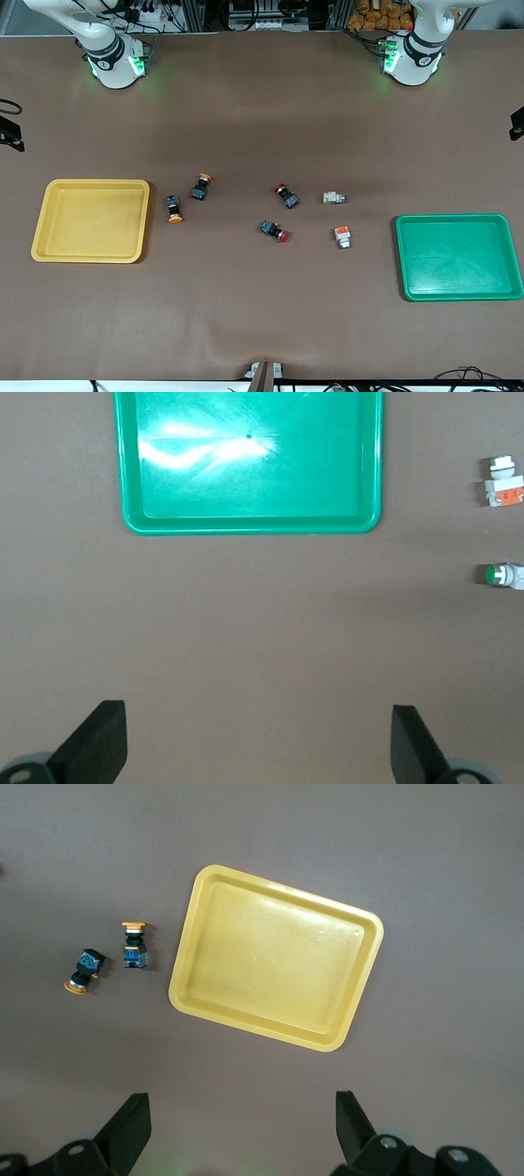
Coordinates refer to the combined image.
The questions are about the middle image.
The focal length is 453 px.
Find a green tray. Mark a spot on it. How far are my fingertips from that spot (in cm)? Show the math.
Where the fingertips would meet: at (259, 731), depth ≈ 16.4 cm
Green tray: at (249, 526), depth ≈ 59.3 cm
Ahead = object depth − fingertip depth = 59.3 − 16.4 = 42.9 cm
Right of the fingertips ≈ -4.0 cm
Down from the fingertips ≈ -10.8 cm
Straight-line distance = √(ahead² + right² + down²) = √(42.9² + (-4.0)² + (-10.8)²) = 44.4 cm
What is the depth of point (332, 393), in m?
0.57
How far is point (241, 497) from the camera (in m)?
0.60
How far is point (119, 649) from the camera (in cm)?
64.9
